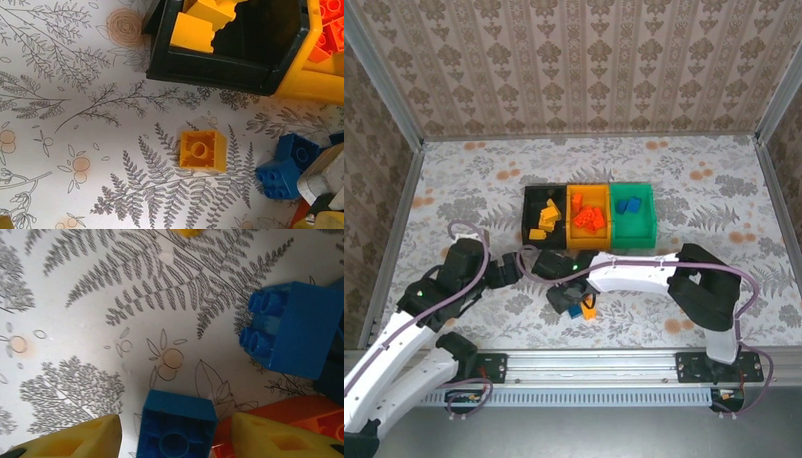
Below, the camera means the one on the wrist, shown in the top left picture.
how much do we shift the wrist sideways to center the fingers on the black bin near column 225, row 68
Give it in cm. 5 cm right
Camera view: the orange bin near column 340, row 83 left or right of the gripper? right
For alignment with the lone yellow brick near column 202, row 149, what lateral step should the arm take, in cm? 3 cm right
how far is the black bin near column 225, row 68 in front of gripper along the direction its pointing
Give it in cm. 17 cm
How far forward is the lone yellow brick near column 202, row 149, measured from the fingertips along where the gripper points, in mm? 144 mm
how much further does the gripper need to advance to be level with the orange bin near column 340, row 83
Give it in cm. 20 cm
